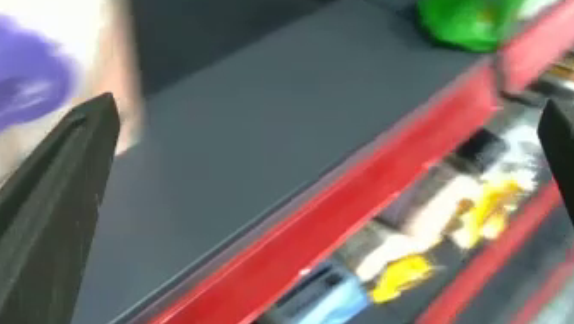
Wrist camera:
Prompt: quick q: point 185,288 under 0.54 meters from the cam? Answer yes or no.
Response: yes

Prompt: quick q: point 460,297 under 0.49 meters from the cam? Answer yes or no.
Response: no

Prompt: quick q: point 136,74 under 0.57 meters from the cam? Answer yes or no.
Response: yes

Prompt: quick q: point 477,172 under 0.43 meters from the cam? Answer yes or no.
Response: no

